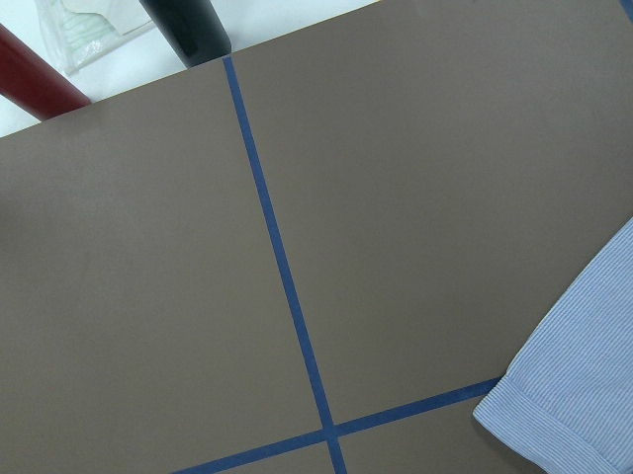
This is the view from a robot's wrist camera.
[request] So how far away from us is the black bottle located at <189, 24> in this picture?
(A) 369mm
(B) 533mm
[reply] (B)
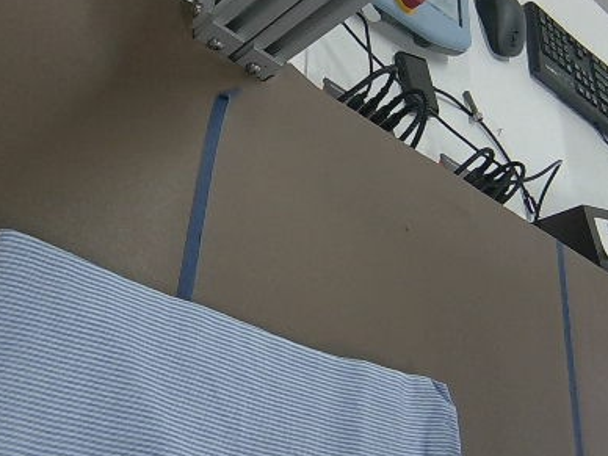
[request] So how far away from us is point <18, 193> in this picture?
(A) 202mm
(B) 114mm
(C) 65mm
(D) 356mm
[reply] (D)
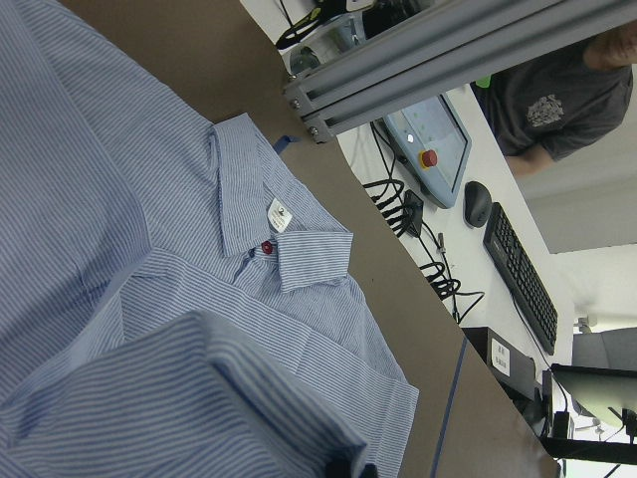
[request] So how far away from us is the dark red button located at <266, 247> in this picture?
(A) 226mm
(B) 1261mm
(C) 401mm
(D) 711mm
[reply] (C)
